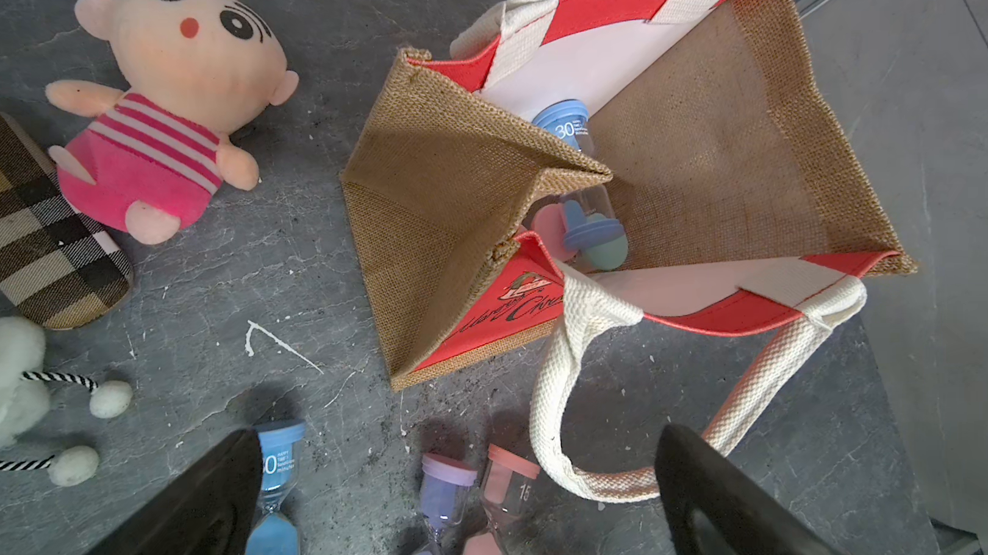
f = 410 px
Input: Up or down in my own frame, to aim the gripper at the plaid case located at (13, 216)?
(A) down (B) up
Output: (A) down
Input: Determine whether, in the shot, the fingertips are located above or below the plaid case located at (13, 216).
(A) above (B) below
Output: (B) below
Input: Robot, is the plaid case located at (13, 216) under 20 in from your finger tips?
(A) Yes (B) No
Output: (A) Yes
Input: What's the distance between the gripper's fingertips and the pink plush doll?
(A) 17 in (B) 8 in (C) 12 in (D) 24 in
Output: (C) 12 in
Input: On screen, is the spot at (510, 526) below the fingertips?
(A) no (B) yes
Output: (B) yes
